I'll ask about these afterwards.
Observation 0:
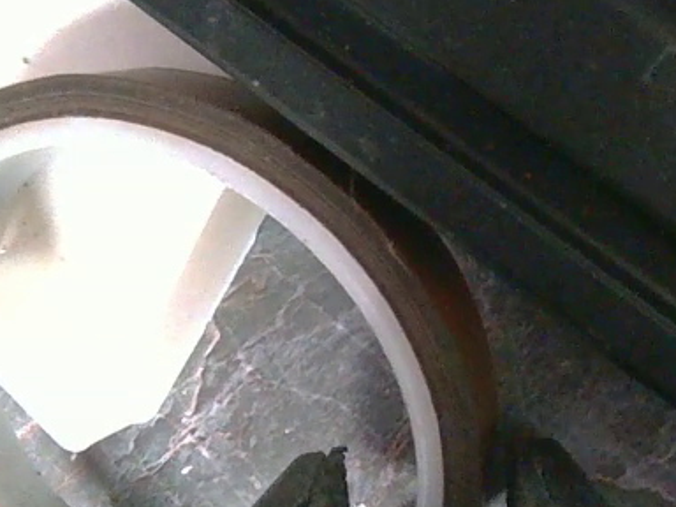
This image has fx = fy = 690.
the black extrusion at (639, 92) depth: 2.2 inches
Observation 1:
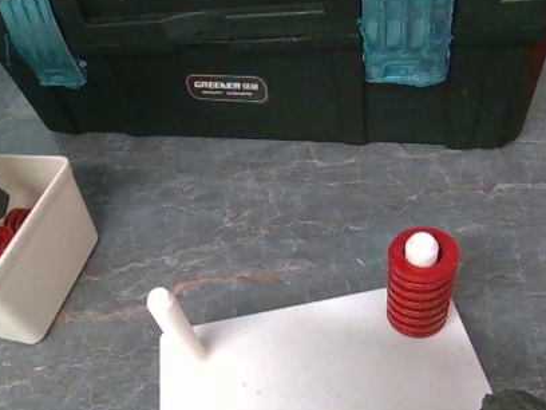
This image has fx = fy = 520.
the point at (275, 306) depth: 11.8 inches
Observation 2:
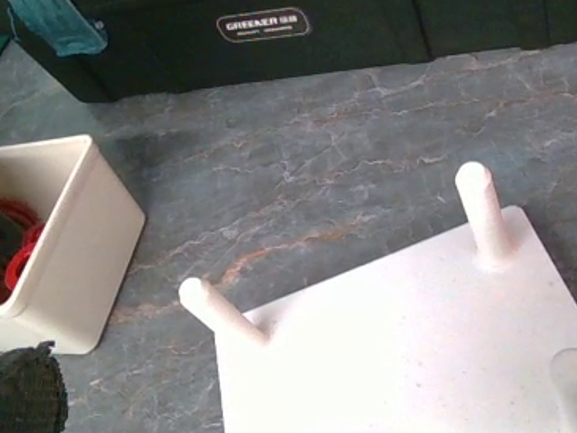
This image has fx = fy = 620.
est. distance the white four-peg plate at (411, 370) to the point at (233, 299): 4.3 inches
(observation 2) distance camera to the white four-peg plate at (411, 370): 10.0 inches
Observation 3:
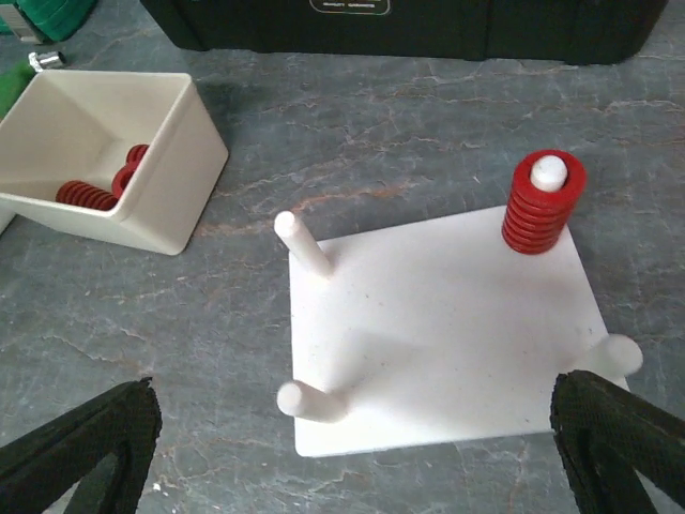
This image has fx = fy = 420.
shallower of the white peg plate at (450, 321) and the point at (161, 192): The white peg plate at (450, 321)
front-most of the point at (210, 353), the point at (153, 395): The point at (153, 395)
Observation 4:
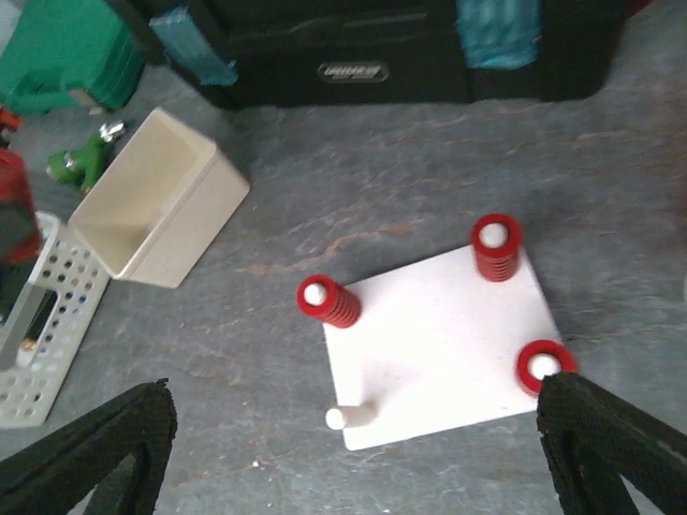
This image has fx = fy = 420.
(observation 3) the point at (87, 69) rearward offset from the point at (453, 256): 7.4 inches
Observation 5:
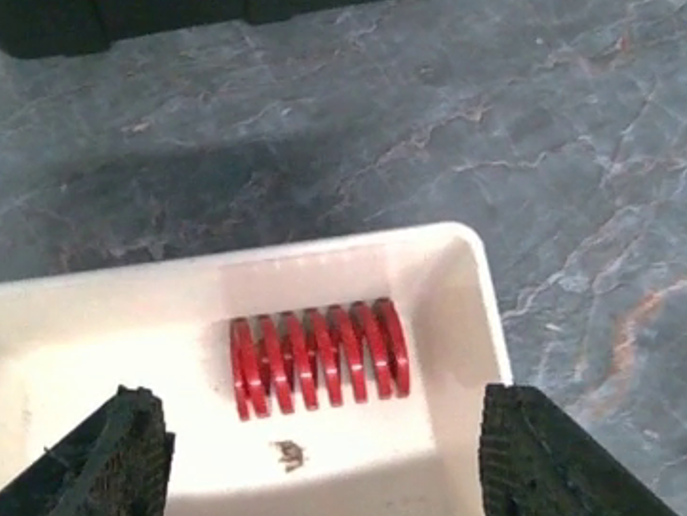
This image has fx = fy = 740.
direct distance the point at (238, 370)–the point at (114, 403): 5.2 inches
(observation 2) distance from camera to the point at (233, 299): 12.9 inches
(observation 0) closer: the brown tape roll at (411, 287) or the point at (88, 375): The brown tape roll at (411, 287)
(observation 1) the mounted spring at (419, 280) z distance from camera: 8.9 inches
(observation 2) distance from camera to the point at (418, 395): 9.7 inches
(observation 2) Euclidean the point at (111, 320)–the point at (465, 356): 7.8 inches
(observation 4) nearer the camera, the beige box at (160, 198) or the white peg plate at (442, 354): The white peg plate
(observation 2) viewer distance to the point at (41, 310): 12.0 inches
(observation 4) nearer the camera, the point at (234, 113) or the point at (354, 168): The point at (354, 168)
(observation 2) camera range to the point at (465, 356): 9.8 inches
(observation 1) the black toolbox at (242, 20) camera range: 11.9 inches
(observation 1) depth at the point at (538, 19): 10.8 inches
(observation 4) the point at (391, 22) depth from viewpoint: 10.8 inches
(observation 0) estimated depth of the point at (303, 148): 2.9 inches
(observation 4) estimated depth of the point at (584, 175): 12.0 inches
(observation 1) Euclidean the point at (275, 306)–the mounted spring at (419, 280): 3.9 inches
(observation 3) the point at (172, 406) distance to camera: 9.6 inches
